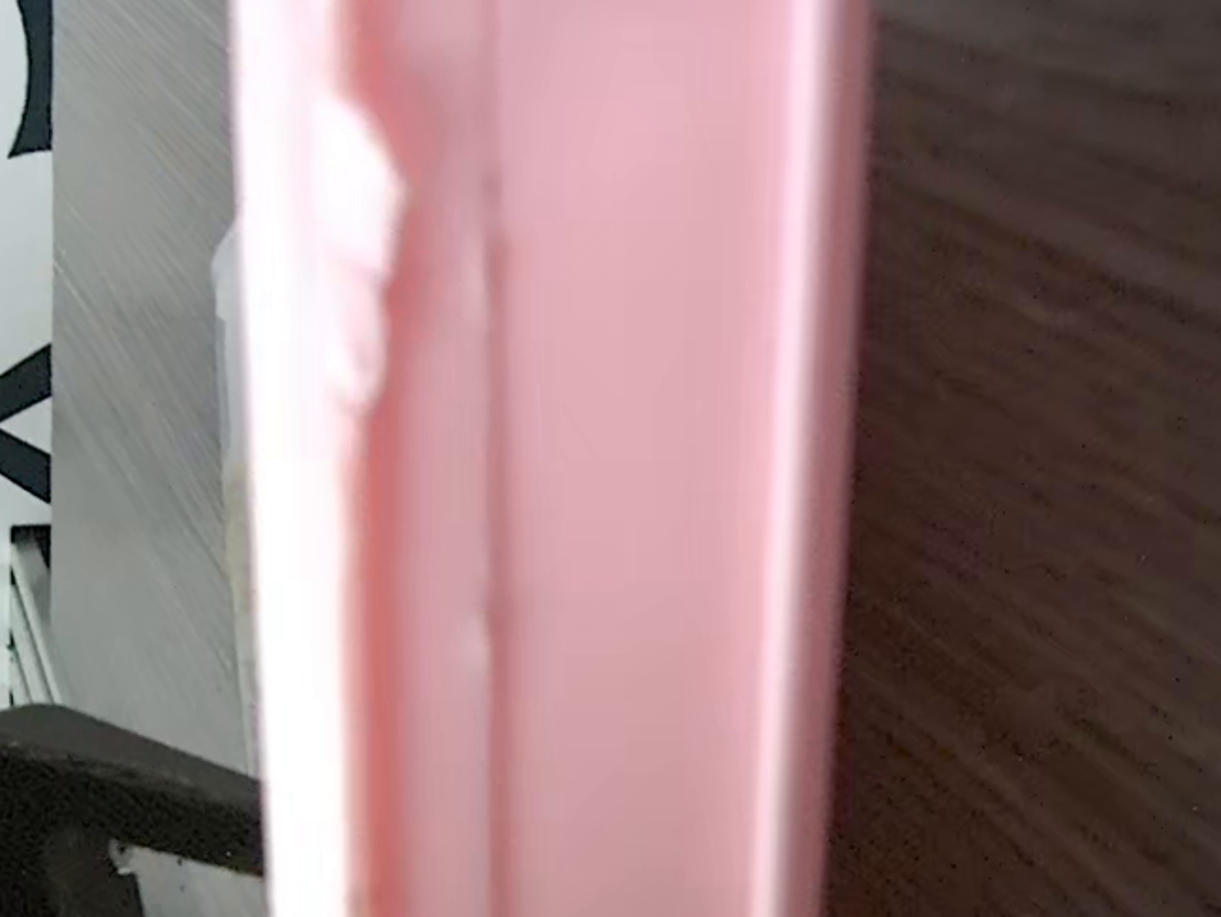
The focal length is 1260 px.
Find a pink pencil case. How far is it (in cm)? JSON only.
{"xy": [555, 34], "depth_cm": 5.0}
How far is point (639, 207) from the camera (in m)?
0.051
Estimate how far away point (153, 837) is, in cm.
16.7
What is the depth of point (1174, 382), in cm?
8.2
